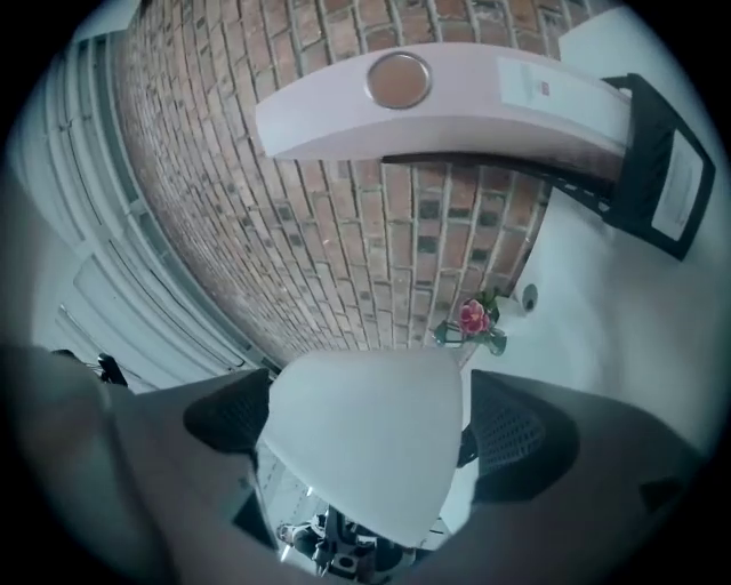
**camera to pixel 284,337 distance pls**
41.9 inches

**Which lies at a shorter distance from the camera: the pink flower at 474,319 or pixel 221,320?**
the pink flower at 474,319

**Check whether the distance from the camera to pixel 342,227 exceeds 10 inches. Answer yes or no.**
yes

